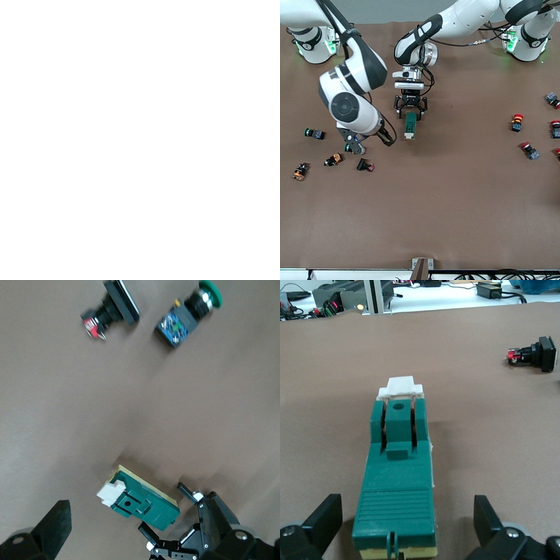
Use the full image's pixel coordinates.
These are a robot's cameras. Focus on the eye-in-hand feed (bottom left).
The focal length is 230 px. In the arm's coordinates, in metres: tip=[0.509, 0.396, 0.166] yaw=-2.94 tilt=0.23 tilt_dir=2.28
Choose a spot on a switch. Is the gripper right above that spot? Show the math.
Switch: pixel (141, 501)
Spot straight below the gripper: (129, 426)
Gap right in the picture ≈ 0.012 m
Gap up in the picture ≈ -0.095 m
Picture right, in the arm's axes = (cos(yaw), sin(yaw)) = (cos(-2.94), sin(-2.94)) = (-0.980, -0.200)
Picture up, in the arm's axes = (-sin(yaw), cos(yaw)) = (0.200, -0.980)
Move = gap right × picture right + gap up × picture up = 0.012 × (-0.980, -0.200) + (-0.095) × (0.200, -0.980) = (-0.031, 0.091) m
New position = tip + move = (0.509, 0.396) + (-0.031, 0.091) = (0.478, 0.487) m
Length of the move = √((-0.031)² + 0.091²) = 0.096 m
Lined up (within 0.02 m)? 0.096 ≥ 0.02, so no
